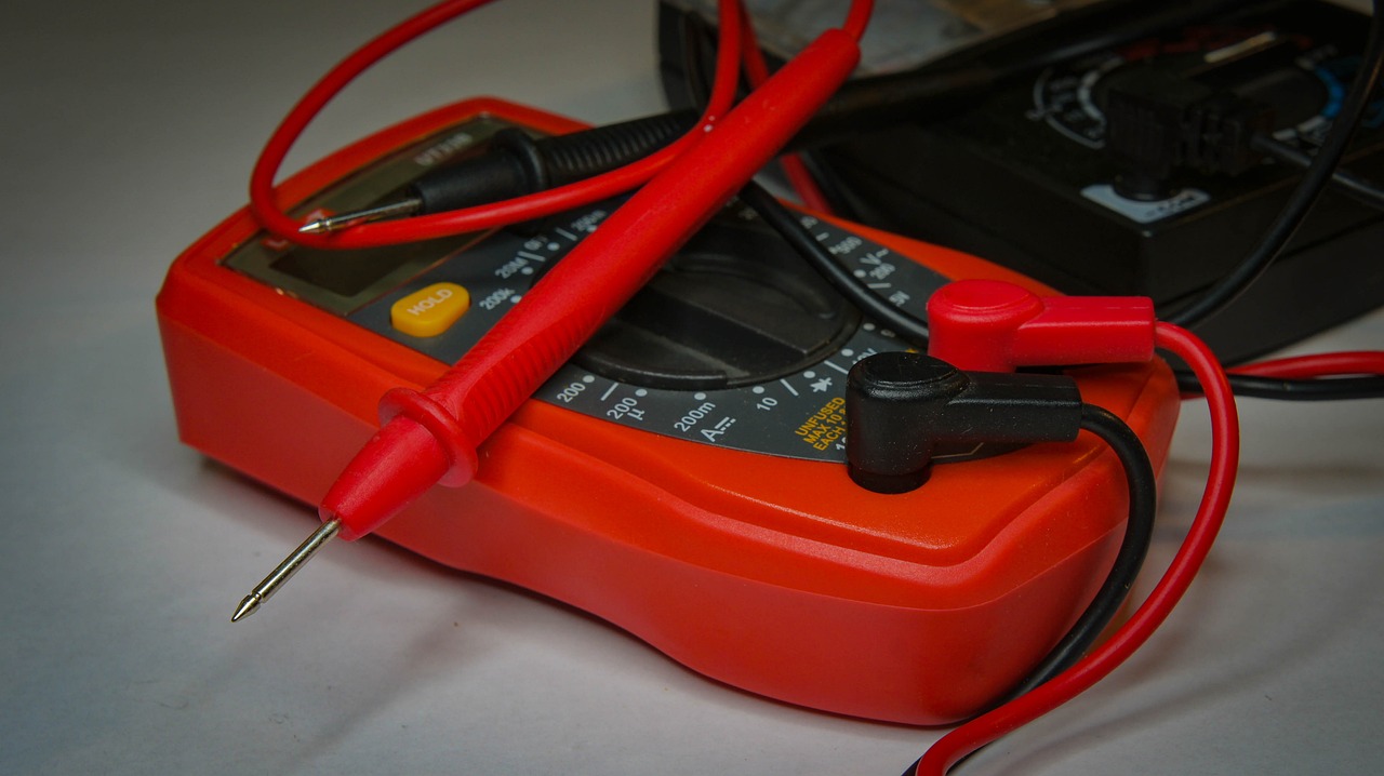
What distance is there between the red probe lead wire at (1160, 592) and the metal probe pin at (363, 216)? 131 mm.
What distance is there between the red test probe at (563, 309) and the multimeter red plastic casing at (683, 500)? 33 mm.
What size is the red test probe along its longest edge? 119 mm.
How long is the multimeter red plastic casing physically? 127 mm.
The red test probe: how wide? 10 mm.
